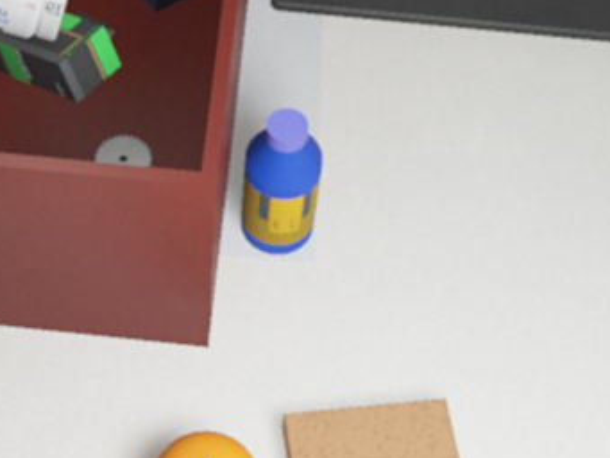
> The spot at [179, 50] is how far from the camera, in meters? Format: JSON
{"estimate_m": 1.28}
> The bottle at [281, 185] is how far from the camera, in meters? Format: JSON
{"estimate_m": 1.11}
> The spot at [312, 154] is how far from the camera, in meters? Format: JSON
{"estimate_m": 1.11}
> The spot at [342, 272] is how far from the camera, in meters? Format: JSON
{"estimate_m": 1.18}
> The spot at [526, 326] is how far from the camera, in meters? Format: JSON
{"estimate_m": 1.17}
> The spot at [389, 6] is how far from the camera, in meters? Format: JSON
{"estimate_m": 1.31}
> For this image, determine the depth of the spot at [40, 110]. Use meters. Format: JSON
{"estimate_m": 1.24}
